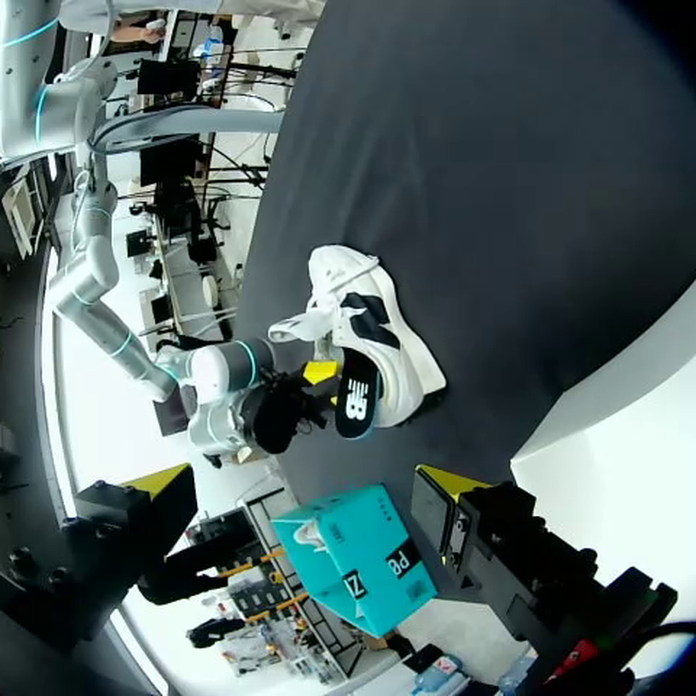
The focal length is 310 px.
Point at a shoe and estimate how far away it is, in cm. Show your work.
Pixel: (354, 297)
Opposite edges: (313, 291), (431, 392)
Size in pixels = √((431 - 313)² + (392 - 291)²) = 155 px
True size ≈ 21.1 cm
Depth = focal length · true size / size in pixels = 310 · 21.1 / 155 = 42.2 cm
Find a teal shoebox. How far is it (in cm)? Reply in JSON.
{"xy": [370, 576], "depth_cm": 43.2}
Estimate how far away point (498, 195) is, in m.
0.23
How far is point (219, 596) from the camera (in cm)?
238.4
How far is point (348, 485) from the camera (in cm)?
65.7
